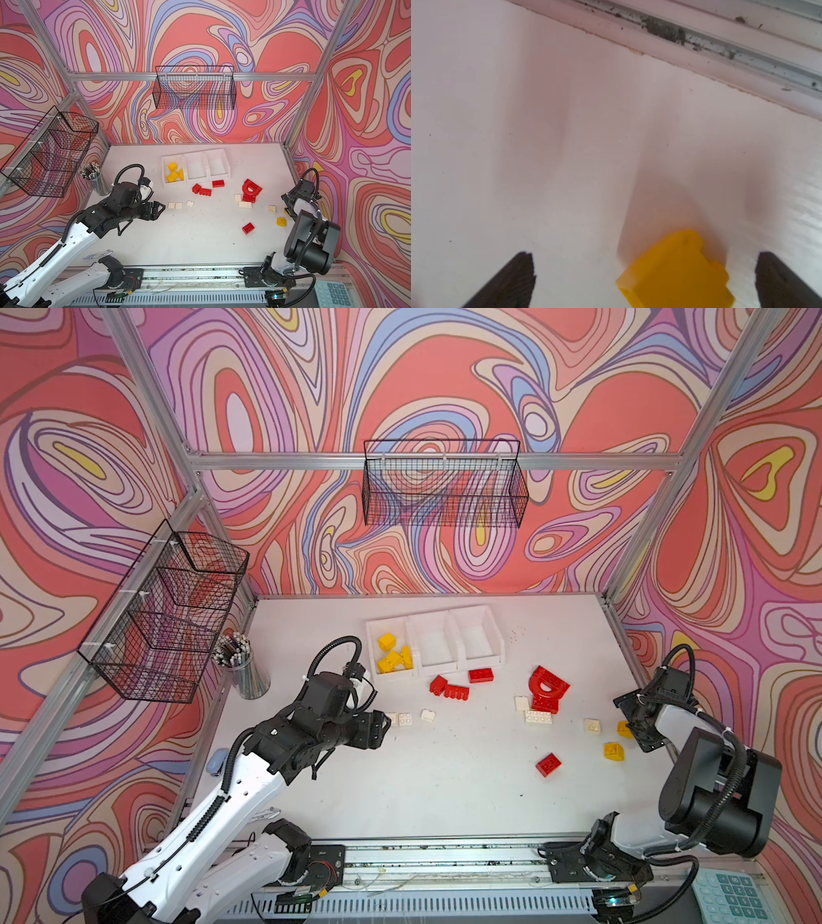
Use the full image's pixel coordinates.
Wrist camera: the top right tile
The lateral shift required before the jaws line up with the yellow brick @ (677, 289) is 0.6 inches right.
